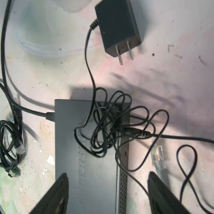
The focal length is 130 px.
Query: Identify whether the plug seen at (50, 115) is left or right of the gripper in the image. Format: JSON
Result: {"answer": "left"}
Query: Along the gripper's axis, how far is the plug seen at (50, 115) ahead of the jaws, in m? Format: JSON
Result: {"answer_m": 0.107}
